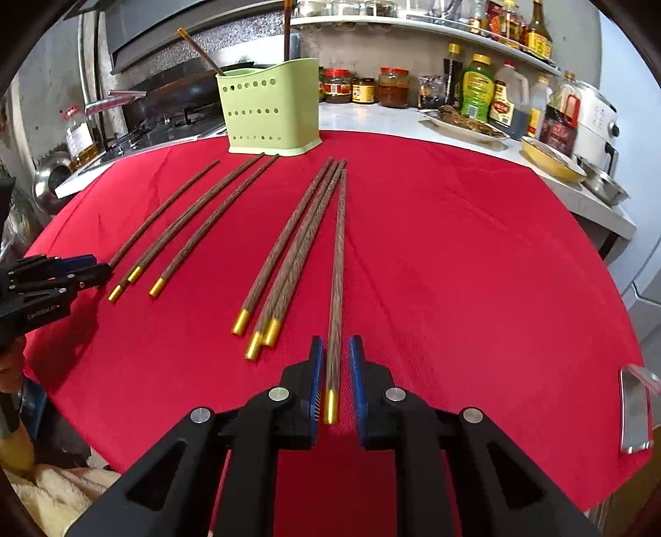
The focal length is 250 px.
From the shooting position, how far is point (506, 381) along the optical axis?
11.4cm

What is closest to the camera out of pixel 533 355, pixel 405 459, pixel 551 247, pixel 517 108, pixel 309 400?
pixel 405 459

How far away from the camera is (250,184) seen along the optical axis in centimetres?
25.9

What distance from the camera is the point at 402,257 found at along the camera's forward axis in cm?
17.9

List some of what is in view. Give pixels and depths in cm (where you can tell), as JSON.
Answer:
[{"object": "yellow dish", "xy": [552, 159]}, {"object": "green perforated holder", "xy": [271, 110], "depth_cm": 26.8}, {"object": "red cloth", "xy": [475, 269], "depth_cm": 17.1}, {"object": "loaded plate", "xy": [463, 122], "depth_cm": 43.4}]

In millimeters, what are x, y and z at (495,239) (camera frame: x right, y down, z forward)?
(146, -38, 195)

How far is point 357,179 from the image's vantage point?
0.853ft

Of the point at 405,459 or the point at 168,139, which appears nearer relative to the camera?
the point at 405,459

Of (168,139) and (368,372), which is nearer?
(368,372)

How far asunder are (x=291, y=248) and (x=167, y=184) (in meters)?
0.256

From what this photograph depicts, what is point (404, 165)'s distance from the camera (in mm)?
289

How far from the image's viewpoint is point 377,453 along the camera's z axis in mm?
96

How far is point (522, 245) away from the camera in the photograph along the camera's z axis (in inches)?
7.50

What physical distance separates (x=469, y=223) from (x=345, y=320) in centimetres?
15.5

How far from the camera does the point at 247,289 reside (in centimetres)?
16.1

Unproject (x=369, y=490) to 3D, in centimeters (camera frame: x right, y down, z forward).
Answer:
(1.6, 9.3, 8.4)

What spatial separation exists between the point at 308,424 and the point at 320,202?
196mm

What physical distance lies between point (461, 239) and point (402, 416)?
17.5 cm
